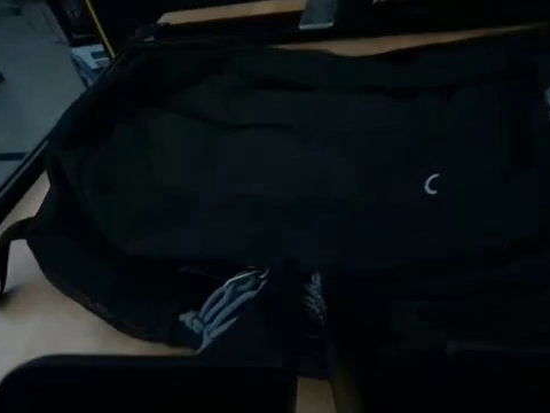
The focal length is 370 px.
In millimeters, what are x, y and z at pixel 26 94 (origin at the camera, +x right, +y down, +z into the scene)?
(-1983, -893, 2900)

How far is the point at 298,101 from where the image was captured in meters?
0.414

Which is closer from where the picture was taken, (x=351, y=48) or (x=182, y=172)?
(x=182, y=172)

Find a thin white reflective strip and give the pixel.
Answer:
(224, 304)

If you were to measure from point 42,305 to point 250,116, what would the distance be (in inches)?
10.69

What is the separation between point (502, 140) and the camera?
34.5 centimetres

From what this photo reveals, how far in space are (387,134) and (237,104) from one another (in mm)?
167

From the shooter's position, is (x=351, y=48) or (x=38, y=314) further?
(x=351, y=48)

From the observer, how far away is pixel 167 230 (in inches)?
12.43

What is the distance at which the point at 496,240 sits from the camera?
0.912 feet

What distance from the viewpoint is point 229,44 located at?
57.8 centimetres

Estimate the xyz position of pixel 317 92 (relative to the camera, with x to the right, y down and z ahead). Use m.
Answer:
(0.049, -0.129, 0.423)

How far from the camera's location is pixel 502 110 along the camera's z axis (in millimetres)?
368

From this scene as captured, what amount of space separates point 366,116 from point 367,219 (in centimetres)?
13.4

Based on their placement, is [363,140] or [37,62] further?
[37,62]

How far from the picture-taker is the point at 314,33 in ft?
1.803

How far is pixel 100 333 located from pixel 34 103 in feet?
10.263

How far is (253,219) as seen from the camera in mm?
319
